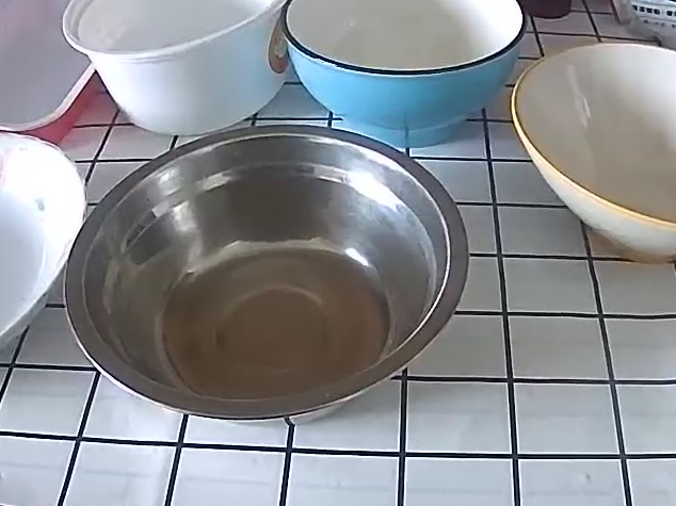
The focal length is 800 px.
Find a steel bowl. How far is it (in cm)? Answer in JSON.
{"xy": [260, 274], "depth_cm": 39.8}
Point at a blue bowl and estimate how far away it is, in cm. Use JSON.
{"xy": [402, 37], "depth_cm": 47.5}
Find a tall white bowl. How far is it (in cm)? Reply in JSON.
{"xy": [159, 14], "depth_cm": 50.9}
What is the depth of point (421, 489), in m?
0.322
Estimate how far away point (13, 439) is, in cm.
35.0
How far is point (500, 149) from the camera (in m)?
0.455
